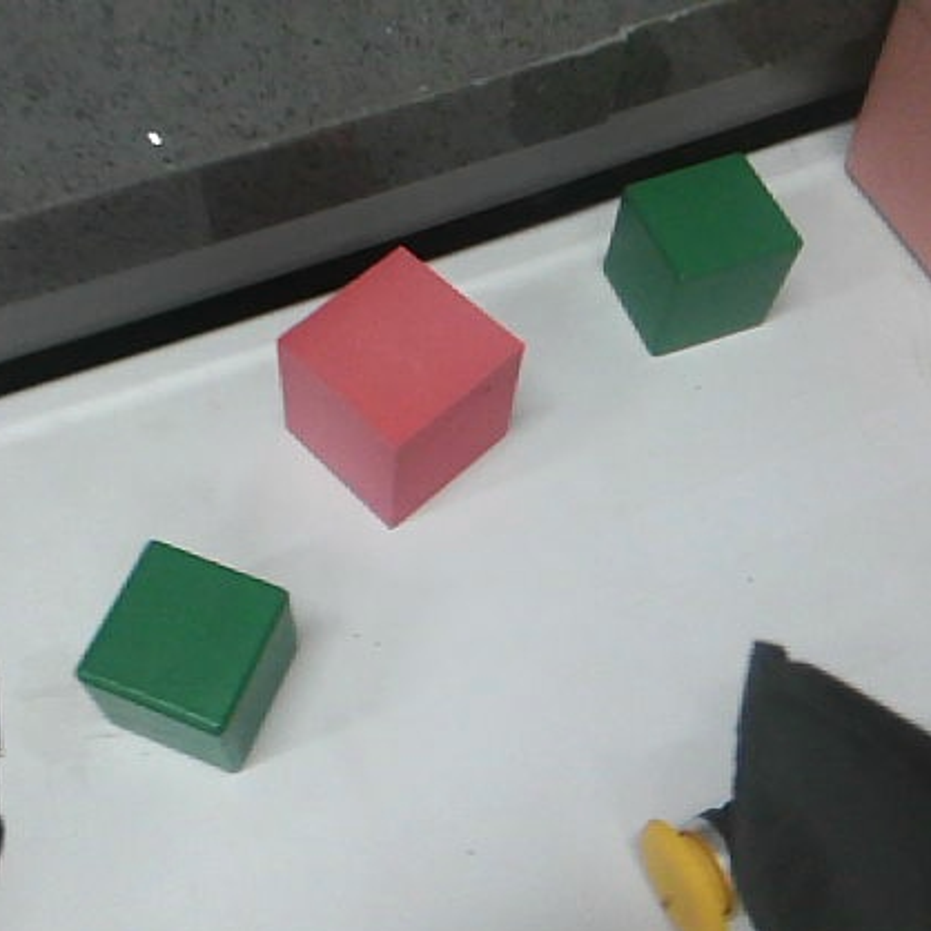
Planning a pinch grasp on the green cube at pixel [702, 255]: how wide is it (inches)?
2.7 inches.
